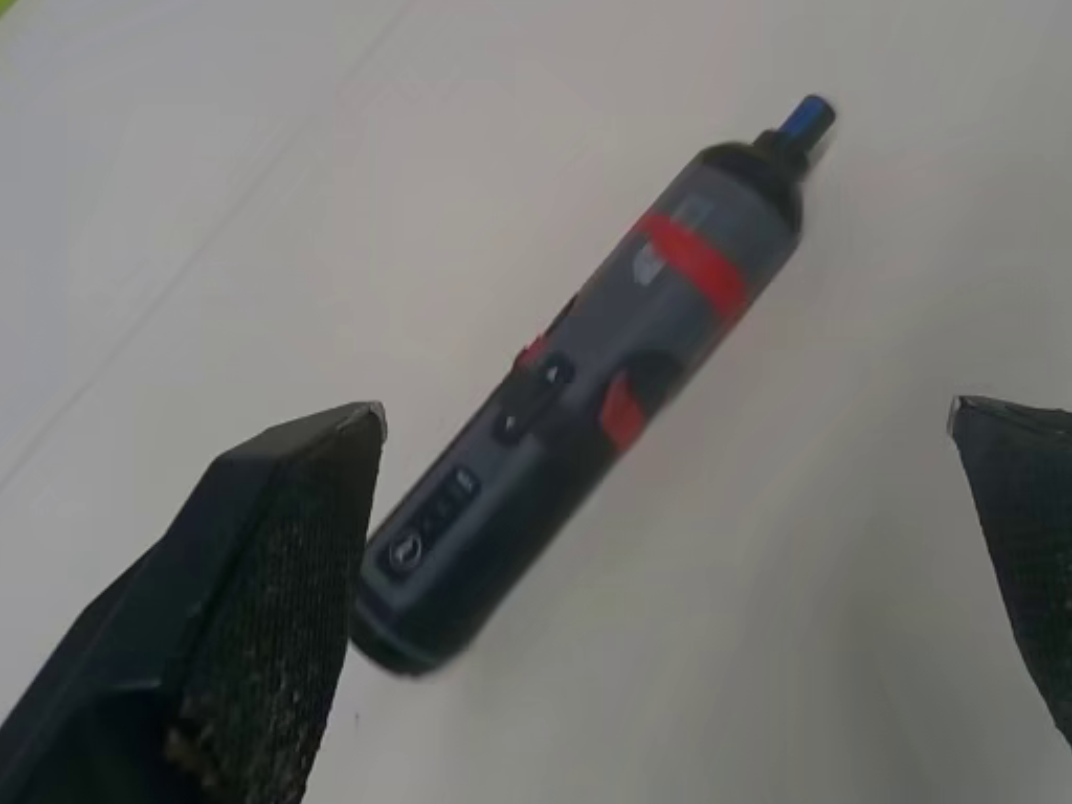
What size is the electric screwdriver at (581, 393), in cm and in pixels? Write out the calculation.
True size: about 17.1 cm
Edges: (366, 652), (824, 101)
Size in the image = sqrt((824 - 366)^2 + (652 - 101)^2) = 716 px
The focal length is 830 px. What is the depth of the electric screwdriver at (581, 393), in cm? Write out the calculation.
Depth = focal length * true size / size in the image = 830 * 17.1 / 716 = 19.8 cm
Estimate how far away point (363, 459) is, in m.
0.094
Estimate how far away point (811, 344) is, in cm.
19.9
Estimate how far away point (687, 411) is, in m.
0.202
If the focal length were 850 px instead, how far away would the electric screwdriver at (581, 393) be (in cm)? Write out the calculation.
Depth = focal length * true size / size in the image = 850 * 17.1 / 716 = 20.3 cm
